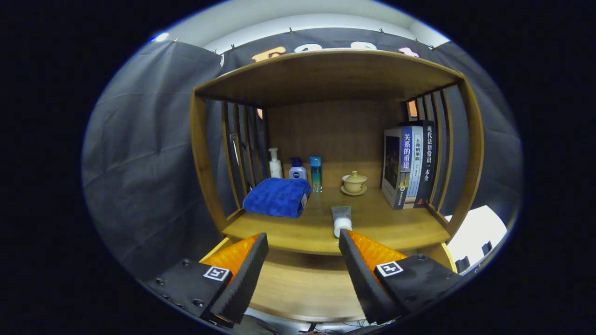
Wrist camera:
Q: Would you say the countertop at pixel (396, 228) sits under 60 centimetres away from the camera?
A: Yes.
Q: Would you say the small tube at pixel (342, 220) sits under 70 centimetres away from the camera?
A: Yes.
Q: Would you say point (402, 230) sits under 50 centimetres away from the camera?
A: Yes.
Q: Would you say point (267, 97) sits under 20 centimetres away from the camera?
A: No.
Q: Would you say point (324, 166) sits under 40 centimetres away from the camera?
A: No.
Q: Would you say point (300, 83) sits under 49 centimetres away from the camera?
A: Yes.
